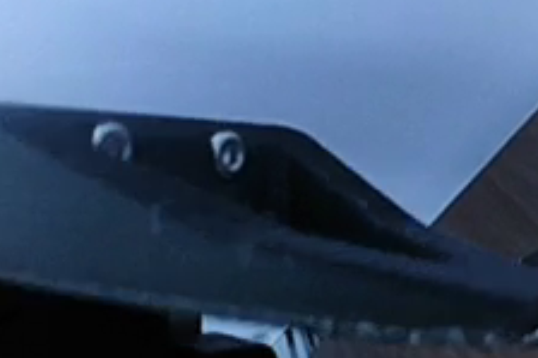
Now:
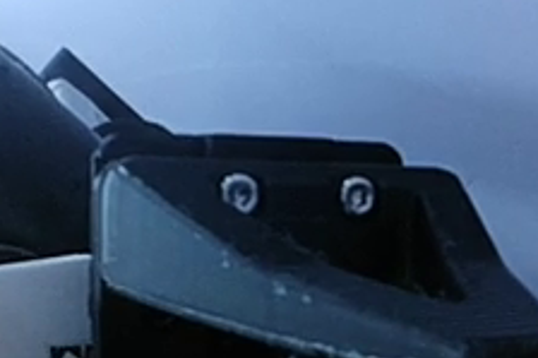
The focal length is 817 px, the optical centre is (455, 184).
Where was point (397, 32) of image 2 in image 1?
[158, 35]
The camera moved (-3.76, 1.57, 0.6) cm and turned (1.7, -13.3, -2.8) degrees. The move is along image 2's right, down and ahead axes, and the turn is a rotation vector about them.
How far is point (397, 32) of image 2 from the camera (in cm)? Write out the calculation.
Match in image 1: (158, 35)
Lens distortion: too large to triangulate
Estimated depth ~ 68.0 cm
